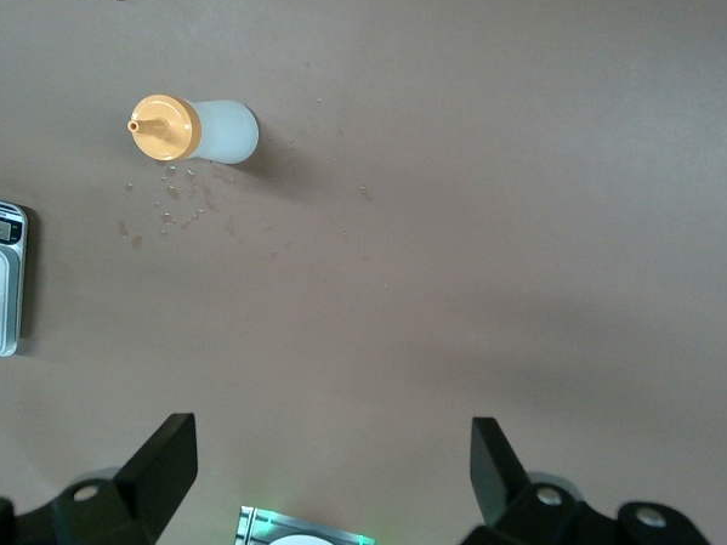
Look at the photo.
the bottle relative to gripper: Left by 14.7 cm / up by 13.7 cm / forward by 23.8 cm.
